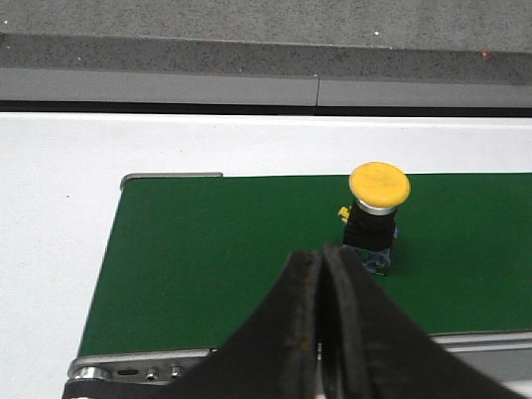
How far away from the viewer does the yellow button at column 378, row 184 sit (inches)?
approx. 12.1 in
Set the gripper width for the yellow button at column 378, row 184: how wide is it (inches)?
approx. 1.5 in
